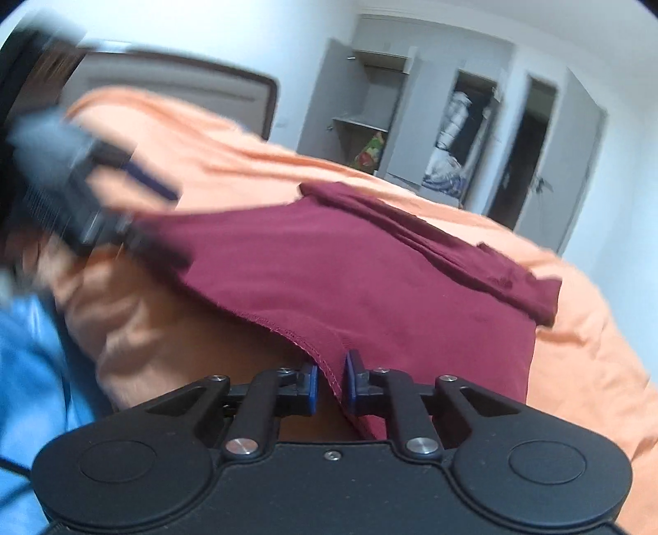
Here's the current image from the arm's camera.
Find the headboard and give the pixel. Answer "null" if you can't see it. 185,91
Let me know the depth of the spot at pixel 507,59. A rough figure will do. Approx. 2.1 meters
